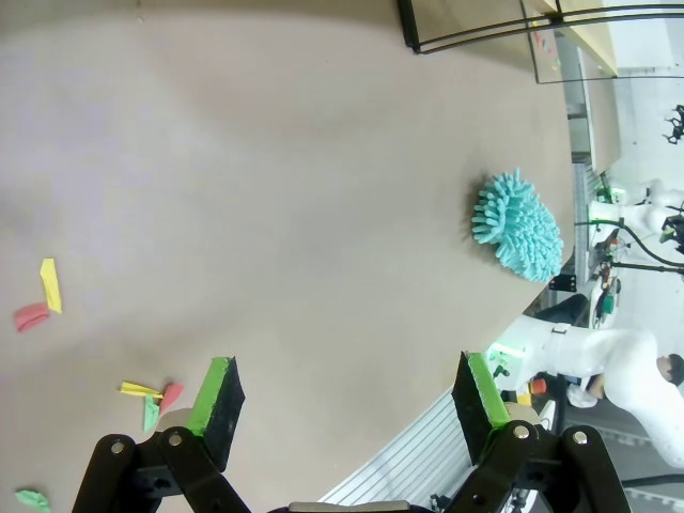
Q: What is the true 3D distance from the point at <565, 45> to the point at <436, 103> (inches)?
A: roughly 67.5in
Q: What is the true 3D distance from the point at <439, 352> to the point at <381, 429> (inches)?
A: roughly 4.6in
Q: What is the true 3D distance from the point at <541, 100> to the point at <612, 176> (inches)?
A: roughly 68.0in
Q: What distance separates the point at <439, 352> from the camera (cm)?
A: The depth is 43.8cm.
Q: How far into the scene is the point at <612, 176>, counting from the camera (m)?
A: Close to 1.841m.
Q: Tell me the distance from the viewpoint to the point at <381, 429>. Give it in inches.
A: Roughly 14.9in.
